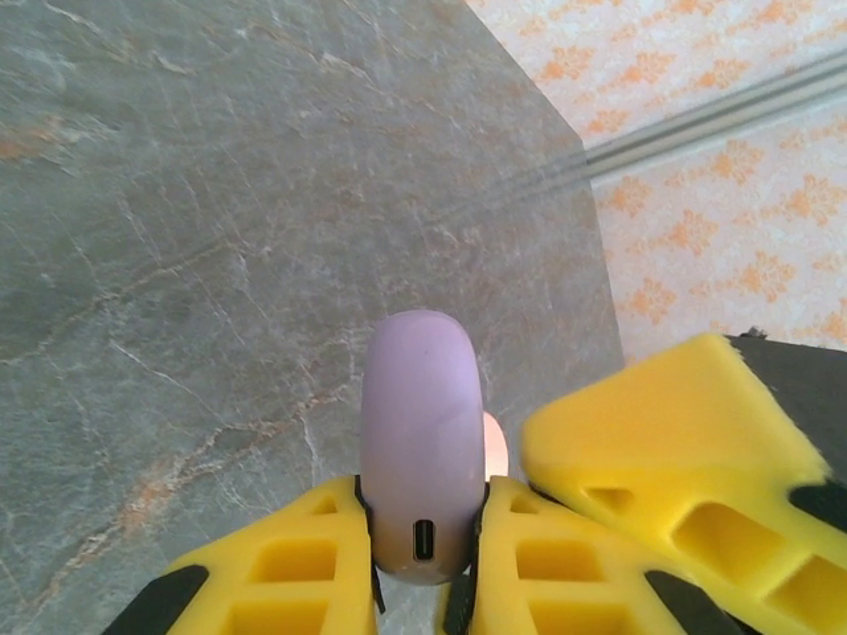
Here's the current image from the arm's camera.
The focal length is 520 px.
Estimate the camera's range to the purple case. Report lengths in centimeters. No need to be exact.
It's roughly 8 cm from the lens.

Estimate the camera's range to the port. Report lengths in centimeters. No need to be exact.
It's roughly 8 cm from the lens.

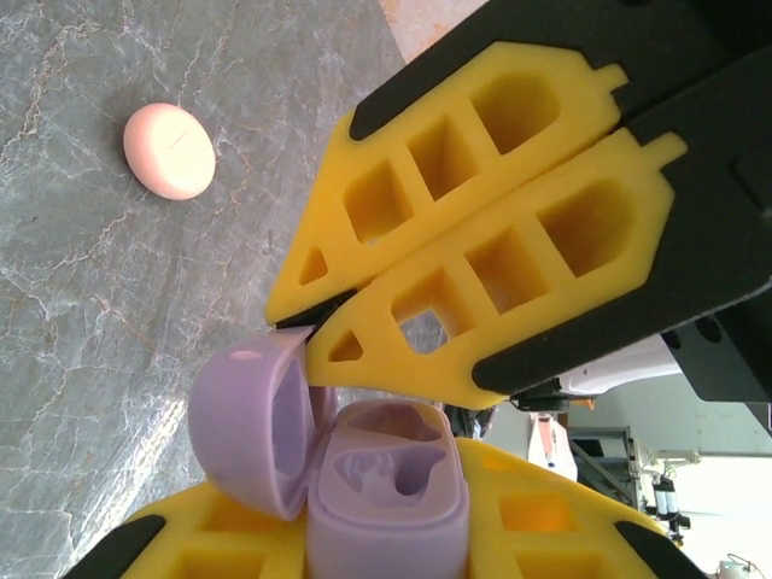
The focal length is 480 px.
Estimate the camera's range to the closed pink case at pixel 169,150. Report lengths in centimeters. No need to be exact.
It's roughly 24 cm from the lens.

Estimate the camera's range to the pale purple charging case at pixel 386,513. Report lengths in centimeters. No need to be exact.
It's roughly 5 cm from the lens.

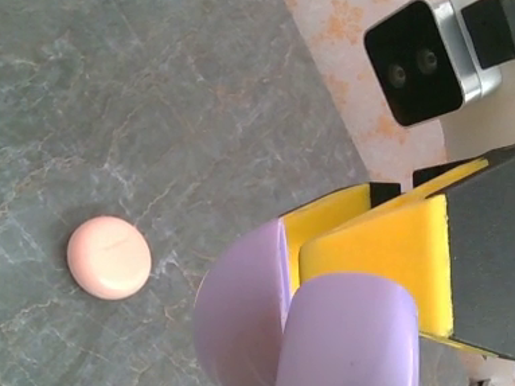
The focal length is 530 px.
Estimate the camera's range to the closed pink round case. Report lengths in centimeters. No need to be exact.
It's roughly 30 cm from the lens.

